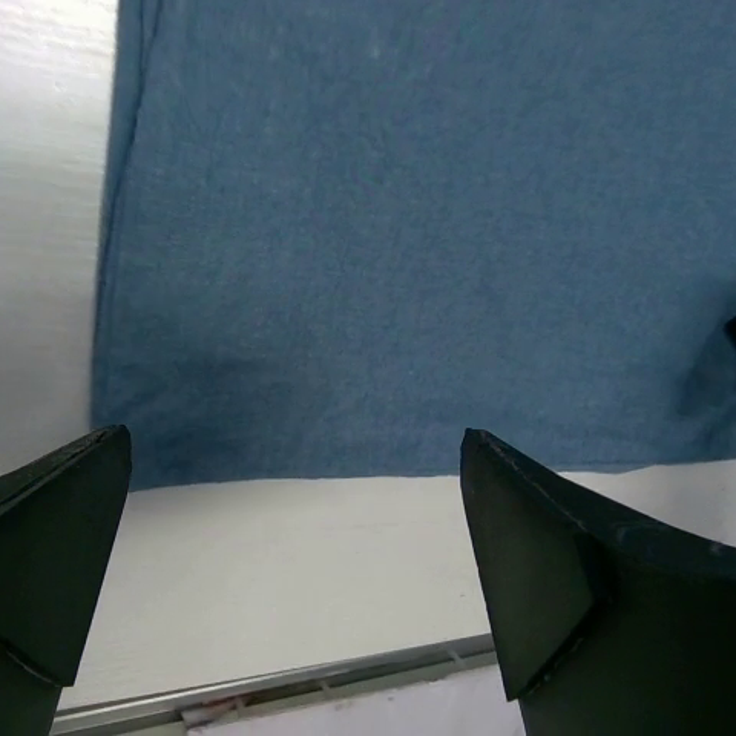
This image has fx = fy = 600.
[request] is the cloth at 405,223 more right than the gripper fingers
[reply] Yep.
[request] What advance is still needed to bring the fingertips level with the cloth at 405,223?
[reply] ~11.2 cm.
